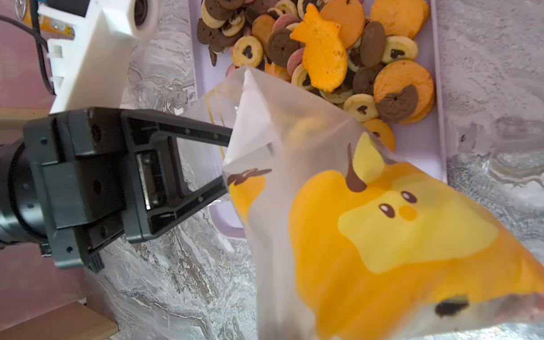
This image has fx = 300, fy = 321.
The scene depth at the cookies @ (312,18) is 9.3 inches.
The distance from the camera to the tray @ (420,144) is 9.5 inches.
The estimated distance from the cookies @ (312,18) to the tray @ (420,144) is 4.9 inches.
Point (92,101) appears at a camera distance of 6.9 inches.
Along the camera's viewing axis, point (175,331) is 19.0 inches out.
The distance from the camera to point (446,57) comes out to 8.9 inches.
The segment joining point (175,331) and point (446,57) has a length of 19.5 inches.
